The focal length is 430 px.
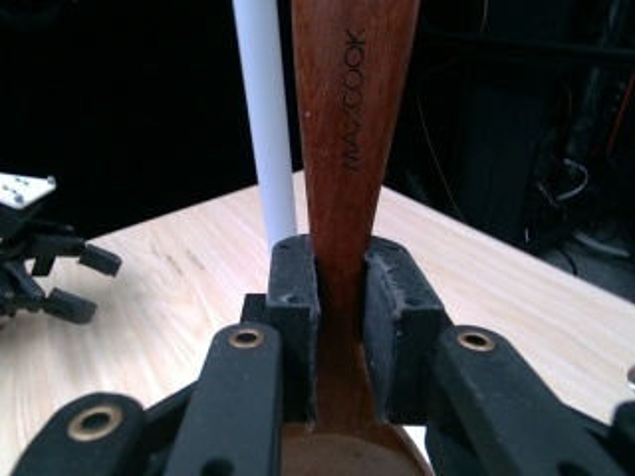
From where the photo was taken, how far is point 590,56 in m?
0.921

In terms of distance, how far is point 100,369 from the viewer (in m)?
0.387

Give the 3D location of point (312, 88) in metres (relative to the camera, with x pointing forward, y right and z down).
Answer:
(0.072, -0.001, -0.025)

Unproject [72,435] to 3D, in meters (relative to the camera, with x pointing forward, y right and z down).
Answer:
(0.049, -0.029, 0.023)

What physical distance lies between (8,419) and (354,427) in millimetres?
386

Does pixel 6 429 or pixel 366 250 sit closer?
pixel 366 250

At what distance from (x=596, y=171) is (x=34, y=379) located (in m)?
1.738

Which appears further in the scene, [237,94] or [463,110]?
[463,110]

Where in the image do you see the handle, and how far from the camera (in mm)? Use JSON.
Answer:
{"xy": [352, 119], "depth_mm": 74}

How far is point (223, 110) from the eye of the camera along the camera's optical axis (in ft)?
3.650

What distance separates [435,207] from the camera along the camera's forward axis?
1562mm

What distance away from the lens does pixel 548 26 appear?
3.559 ft

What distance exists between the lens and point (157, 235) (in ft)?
1.917

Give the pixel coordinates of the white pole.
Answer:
(266, 119)

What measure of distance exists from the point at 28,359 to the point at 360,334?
43.4 centimetres

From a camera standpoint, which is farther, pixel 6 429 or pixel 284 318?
pixel 6 429

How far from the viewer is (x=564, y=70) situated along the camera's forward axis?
124.2 cm

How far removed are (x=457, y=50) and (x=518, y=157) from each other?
1.156 ft

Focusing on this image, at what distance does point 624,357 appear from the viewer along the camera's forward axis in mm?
377
